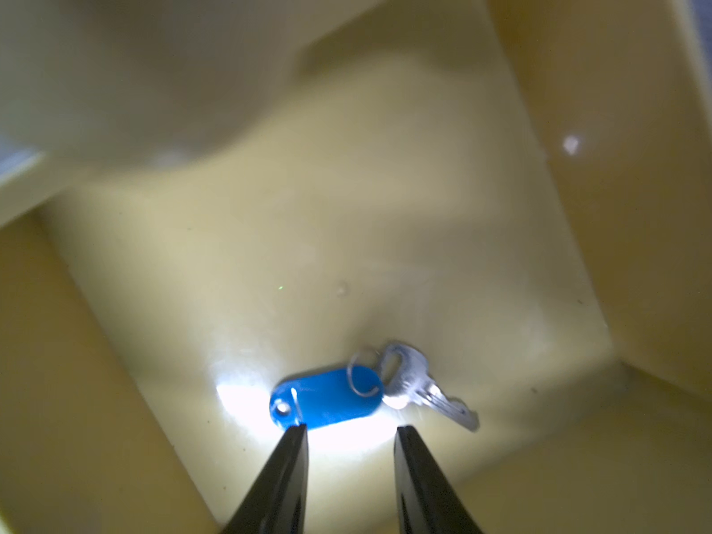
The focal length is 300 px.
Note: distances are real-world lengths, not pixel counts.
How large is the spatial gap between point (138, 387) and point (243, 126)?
10.5 cm

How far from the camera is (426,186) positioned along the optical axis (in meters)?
0.119

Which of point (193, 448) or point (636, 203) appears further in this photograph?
point (193, 448)

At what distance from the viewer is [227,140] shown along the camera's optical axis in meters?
0.113

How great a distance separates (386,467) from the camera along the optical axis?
129 millimetres

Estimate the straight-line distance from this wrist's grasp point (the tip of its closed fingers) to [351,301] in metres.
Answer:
0.047

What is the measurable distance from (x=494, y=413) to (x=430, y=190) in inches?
3.64

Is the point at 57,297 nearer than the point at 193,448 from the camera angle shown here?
Yes

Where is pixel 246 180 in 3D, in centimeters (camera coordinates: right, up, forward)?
(-4.2, 3.1, 11.5)

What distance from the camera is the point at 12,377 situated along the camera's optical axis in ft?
0.266

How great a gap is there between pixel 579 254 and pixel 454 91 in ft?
0.265

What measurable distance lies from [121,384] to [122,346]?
0.044ft

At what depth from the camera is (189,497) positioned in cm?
12.0

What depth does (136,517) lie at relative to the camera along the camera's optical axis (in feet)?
0.318

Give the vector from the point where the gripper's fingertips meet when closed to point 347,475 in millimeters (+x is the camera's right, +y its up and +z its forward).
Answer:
(-5, -33, 34)

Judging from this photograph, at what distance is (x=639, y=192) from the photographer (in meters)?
0.091

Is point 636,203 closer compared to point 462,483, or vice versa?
point 636,203

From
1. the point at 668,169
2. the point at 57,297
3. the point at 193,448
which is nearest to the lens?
the point at 668,169

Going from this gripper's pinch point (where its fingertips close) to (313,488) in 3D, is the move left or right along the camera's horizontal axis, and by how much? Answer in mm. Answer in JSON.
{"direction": "left", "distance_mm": 20}

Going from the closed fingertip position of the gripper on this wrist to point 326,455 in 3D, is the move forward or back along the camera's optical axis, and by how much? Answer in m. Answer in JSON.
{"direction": "forward", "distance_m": 0.033}

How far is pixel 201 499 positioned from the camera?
12.5 cm

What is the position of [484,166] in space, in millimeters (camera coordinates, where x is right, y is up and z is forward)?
(52, 38, 120)

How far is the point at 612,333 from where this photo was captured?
12.6cm

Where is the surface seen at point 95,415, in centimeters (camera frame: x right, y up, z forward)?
(-8.5, -4.5, 9.9)

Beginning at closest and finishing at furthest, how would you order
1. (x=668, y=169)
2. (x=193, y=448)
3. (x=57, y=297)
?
(x=668, y=169)
(x=57, y=297)
(x=193, y=448)

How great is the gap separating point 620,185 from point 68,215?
0.193 meters

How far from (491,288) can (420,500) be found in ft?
0.265
